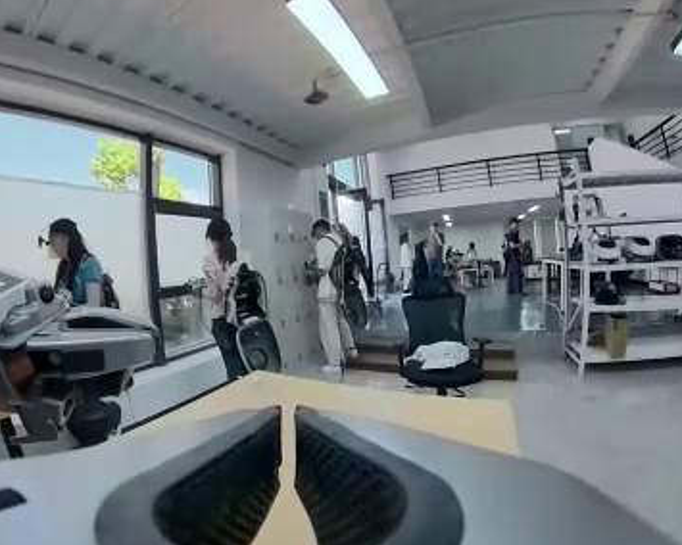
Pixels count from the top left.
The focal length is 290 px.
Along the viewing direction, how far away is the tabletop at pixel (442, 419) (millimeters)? Approx. 784 mm
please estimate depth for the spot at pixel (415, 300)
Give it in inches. Approx. 93 in
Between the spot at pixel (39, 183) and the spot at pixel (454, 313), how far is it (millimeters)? Approx. 3248 mm
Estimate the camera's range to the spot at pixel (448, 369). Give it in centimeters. Approx. 192 cm
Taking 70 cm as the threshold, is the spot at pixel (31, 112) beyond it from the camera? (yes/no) Yes
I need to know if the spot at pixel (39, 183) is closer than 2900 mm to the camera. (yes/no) Yes
